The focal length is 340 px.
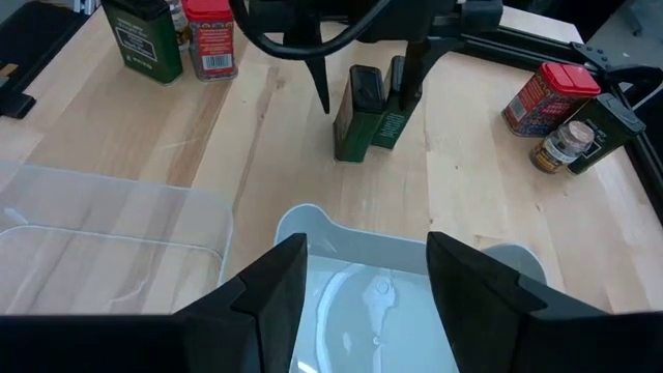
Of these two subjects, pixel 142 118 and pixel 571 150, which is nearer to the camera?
pixel 142 118

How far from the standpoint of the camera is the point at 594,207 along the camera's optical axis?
39.7 cm

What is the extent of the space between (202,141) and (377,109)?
17.7 cm

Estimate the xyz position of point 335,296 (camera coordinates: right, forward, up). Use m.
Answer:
(0.001, 0.282, -0.092)

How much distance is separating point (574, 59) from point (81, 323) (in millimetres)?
694

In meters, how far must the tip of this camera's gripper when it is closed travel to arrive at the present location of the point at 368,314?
0.192

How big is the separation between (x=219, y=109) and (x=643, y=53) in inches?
135.61

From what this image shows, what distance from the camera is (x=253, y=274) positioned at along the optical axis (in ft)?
0.245

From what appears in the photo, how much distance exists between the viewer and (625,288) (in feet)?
1.128

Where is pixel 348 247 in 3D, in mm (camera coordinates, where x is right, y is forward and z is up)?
(12, 280, -50)

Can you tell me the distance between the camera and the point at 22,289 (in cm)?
24.0

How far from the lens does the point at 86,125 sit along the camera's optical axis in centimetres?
32.0

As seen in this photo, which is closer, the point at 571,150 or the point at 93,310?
the point at 93,310

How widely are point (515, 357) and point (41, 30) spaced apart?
0.516m

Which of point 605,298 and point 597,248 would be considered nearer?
point 605,298

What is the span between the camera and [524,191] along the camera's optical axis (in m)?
0.389

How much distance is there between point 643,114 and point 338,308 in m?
0.552

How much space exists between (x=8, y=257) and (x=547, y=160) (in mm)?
528

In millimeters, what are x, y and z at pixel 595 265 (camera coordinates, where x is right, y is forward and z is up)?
(277, 352, -83)

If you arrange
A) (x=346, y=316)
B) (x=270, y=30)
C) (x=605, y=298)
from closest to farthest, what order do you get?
1. (x=270, y=30)
2. (x=346, y=316)
3. (x=605, y=298)

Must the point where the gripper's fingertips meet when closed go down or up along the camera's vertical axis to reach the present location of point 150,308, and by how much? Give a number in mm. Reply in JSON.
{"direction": "down", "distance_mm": 72}

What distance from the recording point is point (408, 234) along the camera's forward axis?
1.075 ft

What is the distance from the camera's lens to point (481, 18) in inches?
9.45

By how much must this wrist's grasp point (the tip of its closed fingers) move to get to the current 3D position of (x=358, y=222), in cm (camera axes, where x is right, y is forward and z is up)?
(1.4, 21.6, -1.5)

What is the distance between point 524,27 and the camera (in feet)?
1.923

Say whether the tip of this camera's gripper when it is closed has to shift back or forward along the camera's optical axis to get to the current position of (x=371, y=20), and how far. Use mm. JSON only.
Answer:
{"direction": "forward", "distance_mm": 80}

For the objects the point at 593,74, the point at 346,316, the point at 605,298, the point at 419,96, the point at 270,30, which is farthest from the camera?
the point at 593,74
